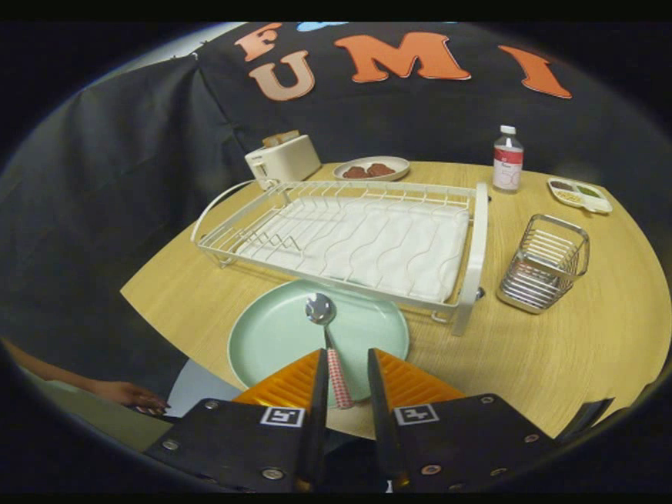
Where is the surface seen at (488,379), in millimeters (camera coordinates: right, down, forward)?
(149, 139, 181)

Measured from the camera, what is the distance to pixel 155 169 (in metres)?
0.77

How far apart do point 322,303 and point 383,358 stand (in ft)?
0.56

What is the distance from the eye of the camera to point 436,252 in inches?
13.02

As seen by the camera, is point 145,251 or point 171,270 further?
point 145,251

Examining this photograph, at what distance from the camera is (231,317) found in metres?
0.33

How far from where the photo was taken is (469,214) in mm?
374

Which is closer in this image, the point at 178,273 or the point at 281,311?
the point at 281,311

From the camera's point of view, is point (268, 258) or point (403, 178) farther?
point (403, 178)

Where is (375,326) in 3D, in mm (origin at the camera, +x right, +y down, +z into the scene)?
(42, 91, 255)

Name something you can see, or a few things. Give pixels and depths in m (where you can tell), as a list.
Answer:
- spoon [329, 342]: 0.246 m
- worktop [576, 349]
- toaster [284, 159]: 0.590 m
- rack [369, 243]: 0.385 m
- bottle [508, 159]: 0.357 m
- small tray [580, 194]

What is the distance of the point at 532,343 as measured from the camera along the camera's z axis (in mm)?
190

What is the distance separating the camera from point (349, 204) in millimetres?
494

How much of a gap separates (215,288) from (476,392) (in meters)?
0.41

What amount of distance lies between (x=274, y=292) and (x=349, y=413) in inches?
7.32

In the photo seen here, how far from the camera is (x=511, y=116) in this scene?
0.43m

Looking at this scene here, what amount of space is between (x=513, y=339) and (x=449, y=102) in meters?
0.65

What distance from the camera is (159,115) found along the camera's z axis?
26.81 inches
